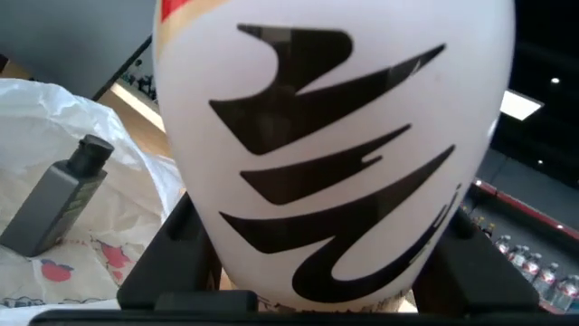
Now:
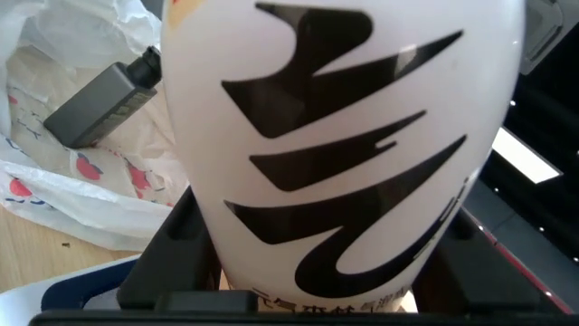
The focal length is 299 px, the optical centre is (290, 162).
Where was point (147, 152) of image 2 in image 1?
[120, 224]
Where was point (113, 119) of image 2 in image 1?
[69, 214]
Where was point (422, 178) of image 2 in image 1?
on the gripper
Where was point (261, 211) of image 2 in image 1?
on the gripper
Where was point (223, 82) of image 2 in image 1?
moved
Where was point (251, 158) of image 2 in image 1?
moved
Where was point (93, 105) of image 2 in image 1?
[43, 209]
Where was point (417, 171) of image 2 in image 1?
on the gripper
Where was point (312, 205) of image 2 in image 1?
moved
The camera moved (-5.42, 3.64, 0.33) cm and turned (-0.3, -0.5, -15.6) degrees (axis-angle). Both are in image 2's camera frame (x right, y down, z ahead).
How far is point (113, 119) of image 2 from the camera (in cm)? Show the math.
Same point in image 1: (69, 214)
Lens distortion: small
Corrected for the turn = (69, 214) rotated by (0.3, 0.5, 15.6) degrees = (67, 152)
Disparity in x = 67 − 113 = -46 px
Pixels from centre = 67 − 290 = -223 px
Depth = (focal length × move right − pixels from centre × move ahead) ÷ disparity = (299 × (-5.42) − (-223) × 0.33) ÷ (-46) = (-1620.58 − (-73.59)) ÷ (-46) = -1546.99 ÷ (-46) = 33.6 cm
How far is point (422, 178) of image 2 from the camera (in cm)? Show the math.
Same point in image 1: it moves with the camera, so can't triangulate
Depth ≈ 5.8 cm
